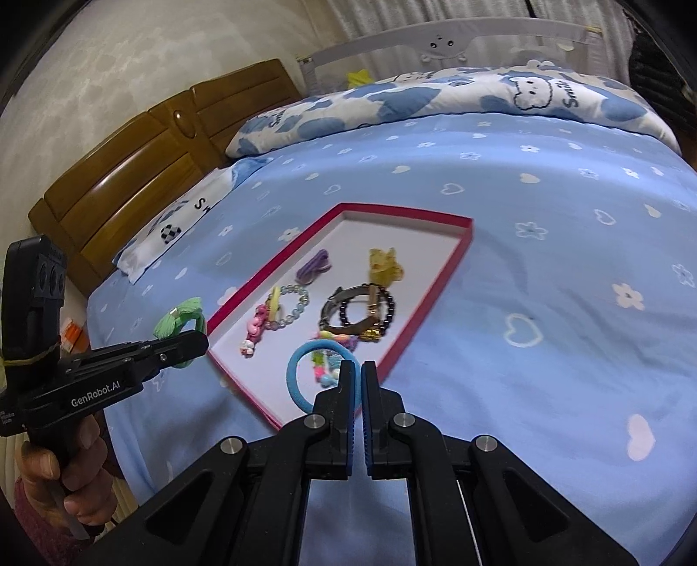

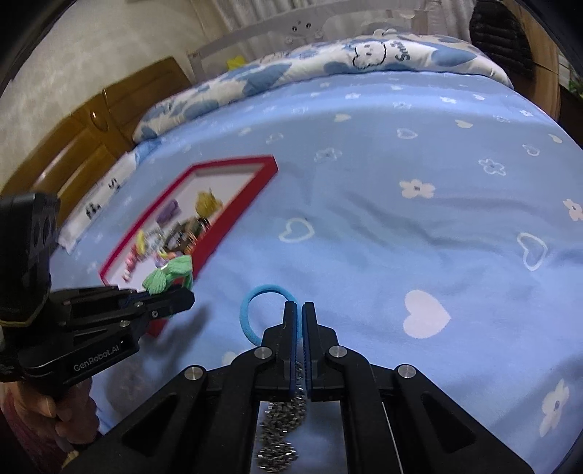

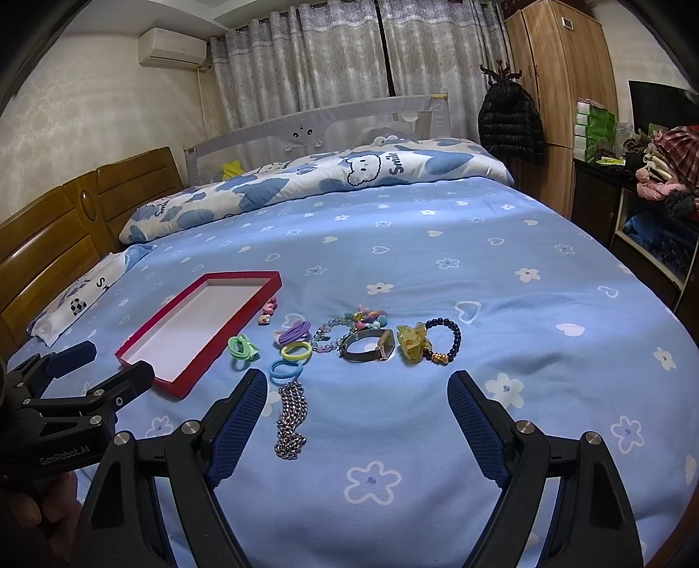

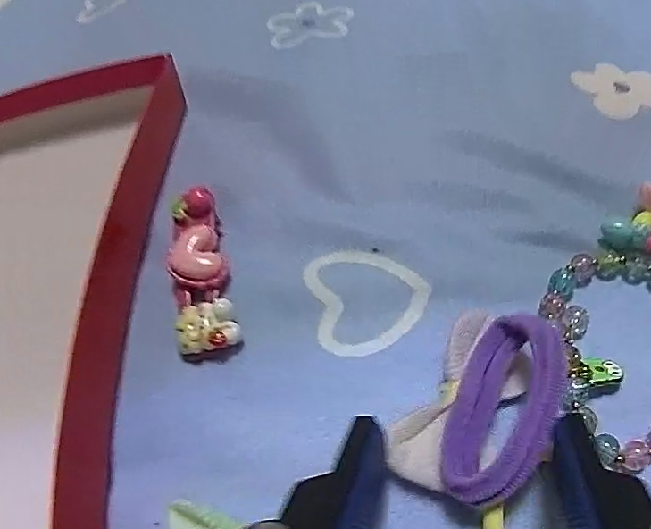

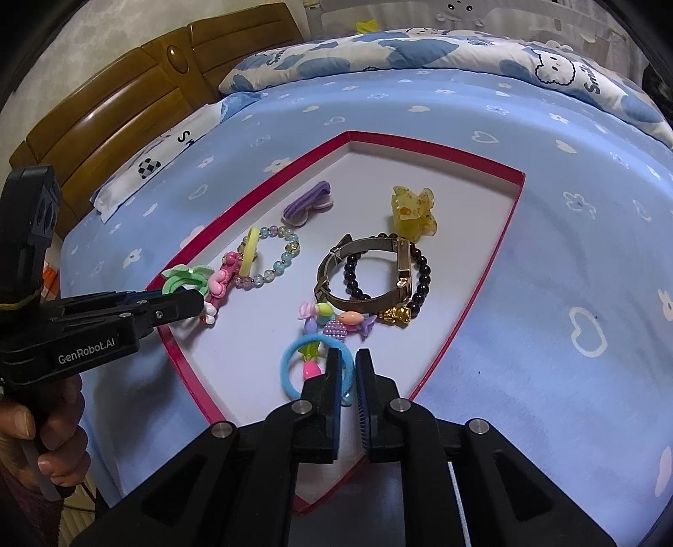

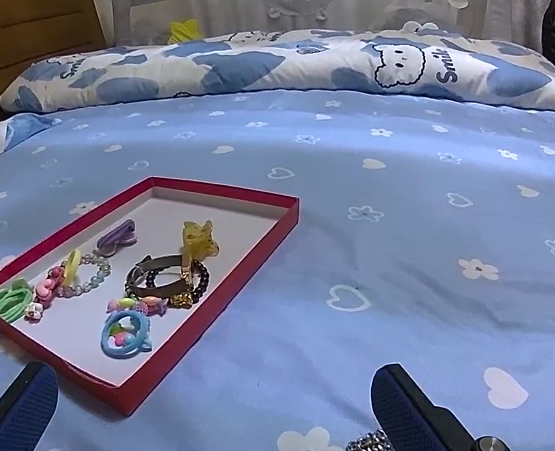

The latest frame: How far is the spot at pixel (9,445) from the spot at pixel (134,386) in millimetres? approximately 148 mm
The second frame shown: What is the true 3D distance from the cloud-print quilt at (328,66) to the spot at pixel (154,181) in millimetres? approximately 772 mm
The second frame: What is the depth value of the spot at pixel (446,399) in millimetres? approximately 47 mm
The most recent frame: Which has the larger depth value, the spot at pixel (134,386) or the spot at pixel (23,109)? the spot at pixel (23,109)
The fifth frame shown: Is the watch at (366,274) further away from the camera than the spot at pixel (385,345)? yes
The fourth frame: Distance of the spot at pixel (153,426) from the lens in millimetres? approximately 148 mm
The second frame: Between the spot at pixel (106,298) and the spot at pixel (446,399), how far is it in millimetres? approximately 212 mm
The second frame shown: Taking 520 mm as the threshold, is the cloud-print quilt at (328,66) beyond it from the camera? yes
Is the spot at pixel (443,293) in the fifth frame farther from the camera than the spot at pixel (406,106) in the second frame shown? no
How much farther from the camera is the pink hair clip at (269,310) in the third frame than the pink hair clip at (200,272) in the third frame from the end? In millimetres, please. 241 mm
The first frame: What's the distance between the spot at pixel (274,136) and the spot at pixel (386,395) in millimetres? approximately 1269 mm
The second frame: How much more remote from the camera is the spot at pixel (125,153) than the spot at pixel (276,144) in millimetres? approximately 605 mm
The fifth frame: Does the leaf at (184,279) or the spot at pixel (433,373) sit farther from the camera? the leaf at (184,279)
